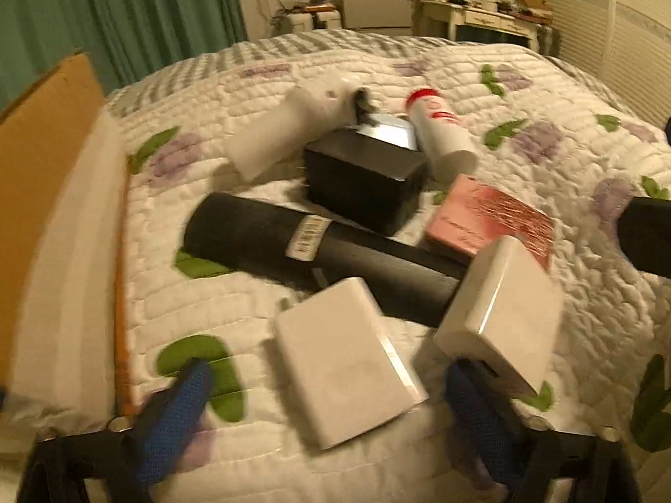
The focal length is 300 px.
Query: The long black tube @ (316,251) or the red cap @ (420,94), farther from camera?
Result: The farther one is the red cap.
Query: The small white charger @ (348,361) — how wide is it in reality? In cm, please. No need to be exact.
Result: Something like 4 cm.
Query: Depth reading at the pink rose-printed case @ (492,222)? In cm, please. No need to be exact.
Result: The depth is 14 cm.
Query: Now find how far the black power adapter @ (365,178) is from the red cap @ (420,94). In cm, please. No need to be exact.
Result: Close to 12 cm.
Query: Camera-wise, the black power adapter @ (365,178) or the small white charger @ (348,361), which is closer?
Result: The small white charger is nearer the lens.
